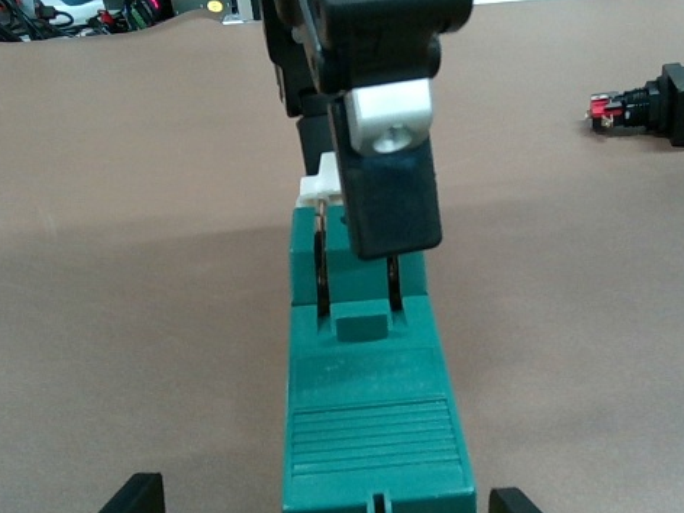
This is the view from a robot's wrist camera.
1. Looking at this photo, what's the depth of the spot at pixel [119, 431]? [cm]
17.6 centimetres
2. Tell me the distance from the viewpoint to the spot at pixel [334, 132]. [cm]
13.0 centimetres
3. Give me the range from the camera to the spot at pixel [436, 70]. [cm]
12.0 centimetres
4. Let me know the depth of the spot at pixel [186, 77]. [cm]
49.8 centimetres
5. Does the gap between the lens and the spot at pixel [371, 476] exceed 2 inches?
Yes
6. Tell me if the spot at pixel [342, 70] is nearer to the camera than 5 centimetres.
No
